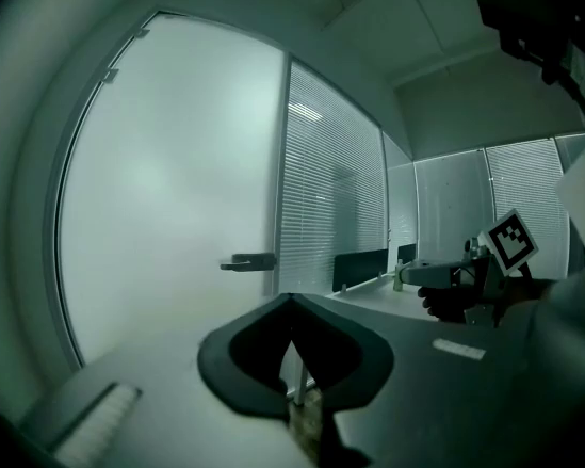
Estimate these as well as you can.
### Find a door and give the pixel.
(x=162, y=181)

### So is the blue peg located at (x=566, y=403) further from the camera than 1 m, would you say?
I can't see the blue peg here.

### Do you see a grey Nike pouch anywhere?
no

